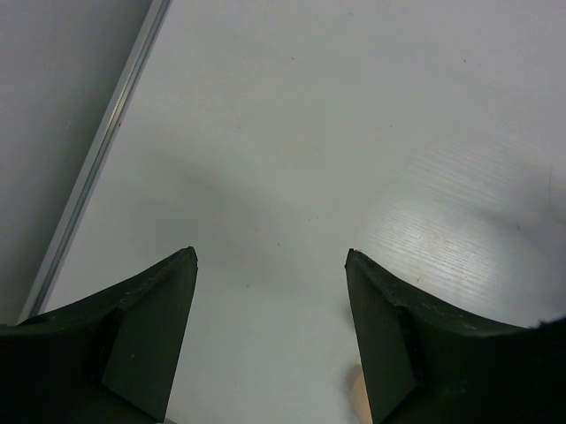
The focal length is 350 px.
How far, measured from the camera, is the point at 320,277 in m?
0.302

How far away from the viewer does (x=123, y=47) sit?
425 millimetres

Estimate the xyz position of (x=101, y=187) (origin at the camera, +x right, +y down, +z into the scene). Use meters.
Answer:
(-0.174, -0.023, 0.324)

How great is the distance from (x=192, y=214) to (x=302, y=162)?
11.0 cm

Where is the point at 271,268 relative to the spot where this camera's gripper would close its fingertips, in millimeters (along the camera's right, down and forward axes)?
(-6, 31, 157)

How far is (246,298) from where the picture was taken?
0.308 meters

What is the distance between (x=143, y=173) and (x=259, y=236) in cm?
12.3

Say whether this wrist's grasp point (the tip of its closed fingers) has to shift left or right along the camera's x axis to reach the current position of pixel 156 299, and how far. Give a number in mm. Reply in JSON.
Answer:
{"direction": "left", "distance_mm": 33}

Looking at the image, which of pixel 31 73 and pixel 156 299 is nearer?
pixel 156 299

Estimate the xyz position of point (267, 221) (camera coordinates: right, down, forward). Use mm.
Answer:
(-17, 8, 308)

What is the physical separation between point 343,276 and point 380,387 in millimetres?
204

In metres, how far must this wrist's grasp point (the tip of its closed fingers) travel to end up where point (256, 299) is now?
0.170

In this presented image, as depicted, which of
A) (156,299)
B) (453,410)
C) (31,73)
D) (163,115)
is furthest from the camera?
(31,73)

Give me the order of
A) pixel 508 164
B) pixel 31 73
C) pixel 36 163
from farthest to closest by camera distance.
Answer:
pixel 36 163 > pixel 31 73 > pixel 508 164

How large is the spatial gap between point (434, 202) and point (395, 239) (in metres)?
0.045

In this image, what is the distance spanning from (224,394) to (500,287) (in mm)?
257

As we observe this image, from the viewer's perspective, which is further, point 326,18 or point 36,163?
point 36,163

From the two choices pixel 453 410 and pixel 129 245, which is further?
pixel 129 245

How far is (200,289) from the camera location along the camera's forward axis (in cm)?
31.3

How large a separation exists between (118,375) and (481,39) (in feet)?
1.142

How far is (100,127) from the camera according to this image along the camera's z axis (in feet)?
1.107

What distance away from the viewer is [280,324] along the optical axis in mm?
305

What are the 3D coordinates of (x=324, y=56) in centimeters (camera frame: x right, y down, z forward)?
(3.3, -13.7, 30.5)

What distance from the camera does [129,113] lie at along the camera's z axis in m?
0.322

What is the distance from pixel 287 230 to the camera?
12.04 inches

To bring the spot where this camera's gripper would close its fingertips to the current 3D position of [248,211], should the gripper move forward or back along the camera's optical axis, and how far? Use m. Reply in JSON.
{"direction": "forward", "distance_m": 0.160}

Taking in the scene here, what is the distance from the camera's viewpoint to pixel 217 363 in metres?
0.310
